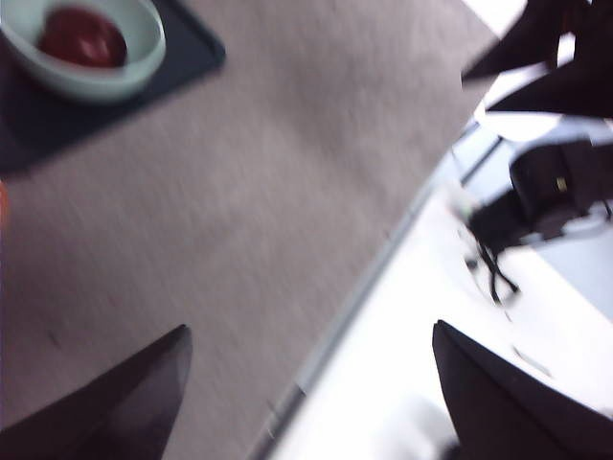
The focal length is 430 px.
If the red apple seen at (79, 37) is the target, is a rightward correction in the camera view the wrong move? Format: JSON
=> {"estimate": "yes"}
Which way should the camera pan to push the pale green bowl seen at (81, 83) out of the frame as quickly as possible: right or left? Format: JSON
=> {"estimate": "right"}
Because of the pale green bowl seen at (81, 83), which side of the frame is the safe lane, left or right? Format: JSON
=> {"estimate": "right"}
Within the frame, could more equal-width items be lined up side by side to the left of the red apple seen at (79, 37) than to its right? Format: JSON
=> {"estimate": "no"}
